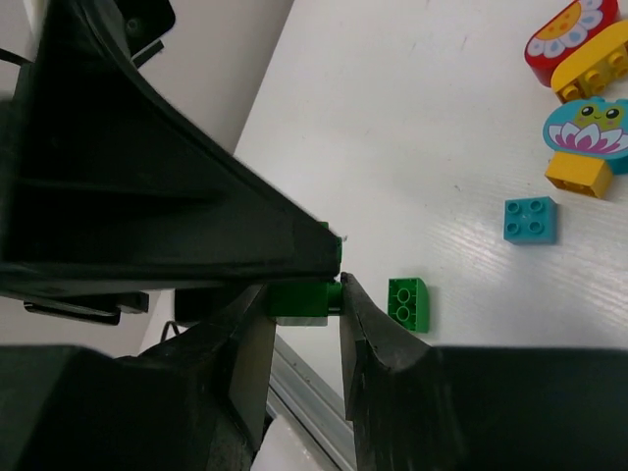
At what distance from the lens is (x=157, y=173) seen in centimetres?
11.5

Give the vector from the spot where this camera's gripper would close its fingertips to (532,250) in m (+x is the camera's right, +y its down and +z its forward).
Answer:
(0.169, -0.005, 0.148)

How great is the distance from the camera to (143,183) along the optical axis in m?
0.11

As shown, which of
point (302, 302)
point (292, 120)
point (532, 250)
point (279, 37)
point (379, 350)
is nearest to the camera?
point (379, 350)

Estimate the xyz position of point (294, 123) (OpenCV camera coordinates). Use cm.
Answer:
(-4.1, -16.0, 56.2)

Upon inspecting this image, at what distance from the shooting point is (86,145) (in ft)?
0.38

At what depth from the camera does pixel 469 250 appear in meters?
0.33

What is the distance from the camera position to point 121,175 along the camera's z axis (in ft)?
0.38

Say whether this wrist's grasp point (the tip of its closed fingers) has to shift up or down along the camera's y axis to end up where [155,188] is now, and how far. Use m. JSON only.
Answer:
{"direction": "up", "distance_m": 0.032}

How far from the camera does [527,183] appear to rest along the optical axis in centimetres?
31.1

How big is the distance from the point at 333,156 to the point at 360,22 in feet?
0.62

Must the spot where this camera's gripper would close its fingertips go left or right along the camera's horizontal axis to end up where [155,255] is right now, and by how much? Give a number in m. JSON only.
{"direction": "left", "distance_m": 0.041}

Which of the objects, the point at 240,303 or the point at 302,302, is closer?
the point at 240,303

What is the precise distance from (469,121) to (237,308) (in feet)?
1.08

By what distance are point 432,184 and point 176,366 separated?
1.132ft

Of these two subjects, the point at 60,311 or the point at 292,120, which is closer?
the point at 60,311

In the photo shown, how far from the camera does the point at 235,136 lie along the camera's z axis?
0.72 metres

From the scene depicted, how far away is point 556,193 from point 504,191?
0.130ft

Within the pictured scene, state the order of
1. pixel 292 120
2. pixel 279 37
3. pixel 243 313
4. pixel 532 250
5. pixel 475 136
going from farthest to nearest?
pixel 279 37, pixel 292 120, pixel 475 136, pixel 532 250, pixel 243 313

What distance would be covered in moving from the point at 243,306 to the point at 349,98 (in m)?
0.43

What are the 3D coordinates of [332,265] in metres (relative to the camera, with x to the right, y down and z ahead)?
(0.003, 0.009, 0.112)

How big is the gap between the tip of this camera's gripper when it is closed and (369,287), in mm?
259

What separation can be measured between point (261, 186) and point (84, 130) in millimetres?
58

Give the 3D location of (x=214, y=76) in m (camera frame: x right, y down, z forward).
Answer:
(-0.188, -0.272, 0.664)

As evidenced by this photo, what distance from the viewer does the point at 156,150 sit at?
11.7cm

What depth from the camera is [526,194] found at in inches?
12.17

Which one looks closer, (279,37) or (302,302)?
(302,302)
